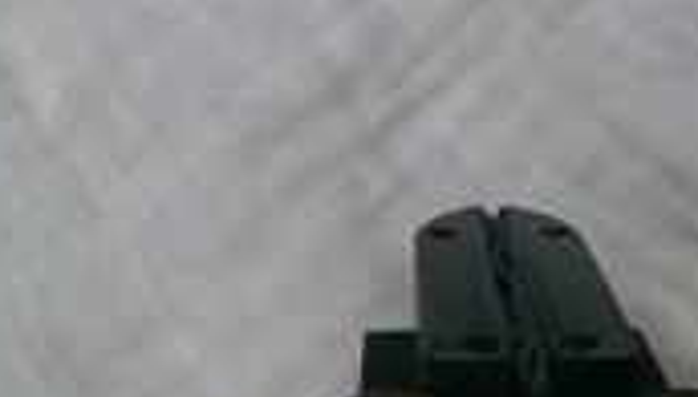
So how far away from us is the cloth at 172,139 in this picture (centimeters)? 13.9 centimetres.
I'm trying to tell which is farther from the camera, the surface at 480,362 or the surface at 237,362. The surface at 237,362.
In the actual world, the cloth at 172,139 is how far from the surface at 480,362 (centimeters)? 7.9 centimetres.
